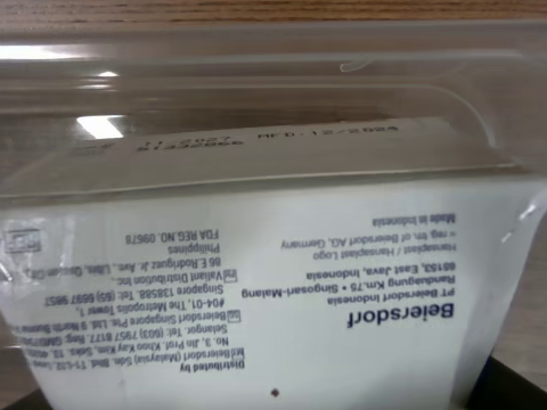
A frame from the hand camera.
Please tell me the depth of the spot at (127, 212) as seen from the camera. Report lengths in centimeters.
Somewhere near 5.0 centimeters.
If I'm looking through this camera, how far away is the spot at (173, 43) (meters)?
It's about 0.154 meters away.
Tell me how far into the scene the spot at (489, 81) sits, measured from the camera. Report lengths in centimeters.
Approximately 14.3 centimeters.
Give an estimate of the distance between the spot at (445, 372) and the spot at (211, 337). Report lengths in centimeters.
It comes to 3.9 centimeters.
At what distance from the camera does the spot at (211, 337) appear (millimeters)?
That's 56 millimeters.
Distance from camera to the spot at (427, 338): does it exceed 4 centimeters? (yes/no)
yes
